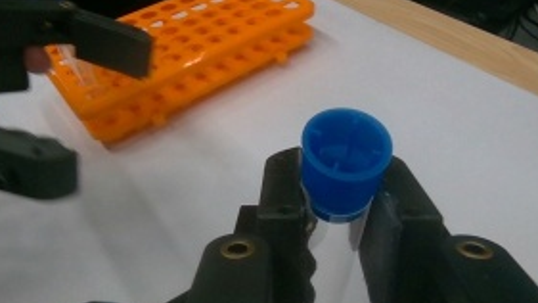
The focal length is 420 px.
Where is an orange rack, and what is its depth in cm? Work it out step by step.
Position in the image: (226, 27)
Endpoints: (68, 102), (308, 1)
Span in pixels = √((308 − 68)² + (102 − 1)²) = 260 px
Physical span ≈ 23.6 cm
Distance from the camera = focal length × physical span ÷ span in pixels = 420 × 23.6 ÷ 260 = 38.1 cm
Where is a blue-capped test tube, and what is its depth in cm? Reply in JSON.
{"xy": [345, 139], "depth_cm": 8.5}
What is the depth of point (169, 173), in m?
0.33
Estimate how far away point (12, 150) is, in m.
0.15
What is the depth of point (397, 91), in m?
0.38
